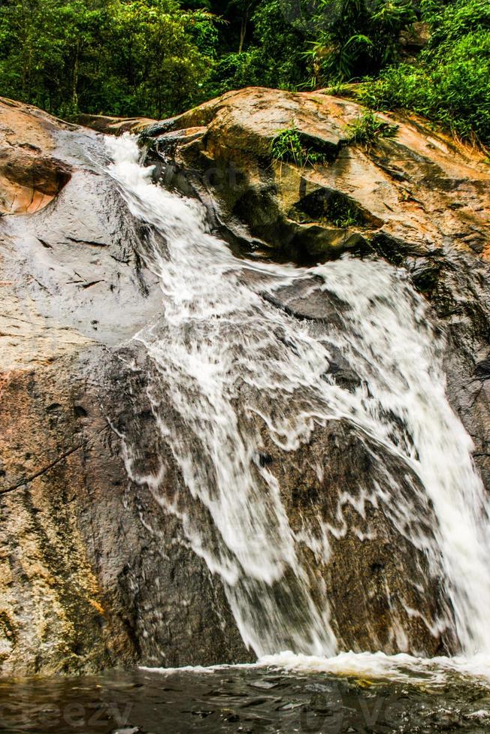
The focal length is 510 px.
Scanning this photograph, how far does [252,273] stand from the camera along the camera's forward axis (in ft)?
22.7

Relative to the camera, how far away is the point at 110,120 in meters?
11.3

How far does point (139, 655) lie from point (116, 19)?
13618mm

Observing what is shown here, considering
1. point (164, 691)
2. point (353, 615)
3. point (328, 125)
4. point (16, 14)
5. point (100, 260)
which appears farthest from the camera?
point (16, 14)

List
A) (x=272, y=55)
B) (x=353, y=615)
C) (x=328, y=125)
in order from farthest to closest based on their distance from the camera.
(x=272, y=55) > (x=328, y=125) > (x=353, y=615)

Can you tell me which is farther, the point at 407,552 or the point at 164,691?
the point at 407,552

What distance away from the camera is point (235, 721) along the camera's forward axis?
2.40 metres

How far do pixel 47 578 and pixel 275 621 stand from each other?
1.63 metres

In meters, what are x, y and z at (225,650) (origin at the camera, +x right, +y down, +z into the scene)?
(-0.13, 1.92, 3.44)

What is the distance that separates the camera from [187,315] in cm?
571

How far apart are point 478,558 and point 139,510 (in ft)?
9.96

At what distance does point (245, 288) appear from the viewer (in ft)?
21.2

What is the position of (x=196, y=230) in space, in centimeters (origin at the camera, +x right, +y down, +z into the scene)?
(-75, -211, 786)

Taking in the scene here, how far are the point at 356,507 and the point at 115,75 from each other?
43.6ft

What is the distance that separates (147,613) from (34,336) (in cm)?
251

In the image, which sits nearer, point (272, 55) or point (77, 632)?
point (77, 632)

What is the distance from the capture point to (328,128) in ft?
26.8

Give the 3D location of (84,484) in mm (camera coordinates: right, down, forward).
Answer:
(-1165, 851, 3704)

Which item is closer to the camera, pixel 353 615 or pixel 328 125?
pixel 353 615

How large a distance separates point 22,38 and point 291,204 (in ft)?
28.9

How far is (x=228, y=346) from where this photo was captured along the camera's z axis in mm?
5390

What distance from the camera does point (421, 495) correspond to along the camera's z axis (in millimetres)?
4700

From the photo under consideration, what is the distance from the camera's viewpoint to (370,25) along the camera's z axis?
1017cm
